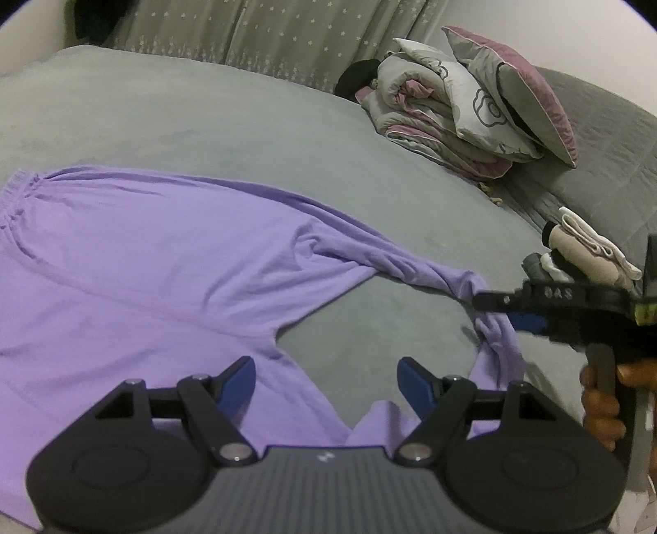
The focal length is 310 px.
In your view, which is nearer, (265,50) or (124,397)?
(124,397)

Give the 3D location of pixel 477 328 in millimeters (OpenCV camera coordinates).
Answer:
(146, 39, 273)

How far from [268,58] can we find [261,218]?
6.850ft

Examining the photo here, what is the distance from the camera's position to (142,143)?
0.949 feet

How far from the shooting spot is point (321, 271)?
0.240m

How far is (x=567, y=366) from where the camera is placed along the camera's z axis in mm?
315

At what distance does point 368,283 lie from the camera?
0.260 metres

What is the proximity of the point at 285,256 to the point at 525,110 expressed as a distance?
0.813 metres

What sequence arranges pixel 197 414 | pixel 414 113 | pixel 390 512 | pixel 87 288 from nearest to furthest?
pixel 390 512
pixel 197 414
pixel 87 288
pixel 414 113

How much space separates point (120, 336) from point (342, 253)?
0.617 feet

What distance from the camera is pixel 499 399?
88 millimetres

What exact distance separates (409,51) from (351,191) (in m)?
0.918

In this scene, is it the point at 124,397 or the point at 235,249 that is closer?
the point at 124,397

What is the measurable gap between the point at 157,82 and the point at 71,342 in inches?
26.97

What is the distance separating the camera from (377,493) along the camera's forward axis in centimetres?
4.7

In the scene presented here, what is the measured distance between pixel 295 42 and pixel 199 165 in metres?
2.038

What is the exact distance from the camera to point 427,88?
736mm

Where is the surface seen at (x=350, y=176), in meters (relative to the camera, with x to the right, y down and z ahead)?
(0.034, -0.165, 0.433)

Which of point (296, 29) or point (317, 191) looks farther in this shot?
point (296, 29)

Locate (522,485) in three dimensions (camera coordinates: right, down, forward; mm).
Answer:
(37, 38, 41)

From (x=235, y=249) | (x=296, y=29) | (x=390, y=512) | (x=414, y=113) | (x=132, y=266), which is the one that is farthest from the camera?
(x=296, y=29)

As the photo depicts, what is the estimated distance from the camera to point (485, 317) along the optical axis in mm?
265

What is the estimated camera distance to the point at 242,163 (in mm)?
335
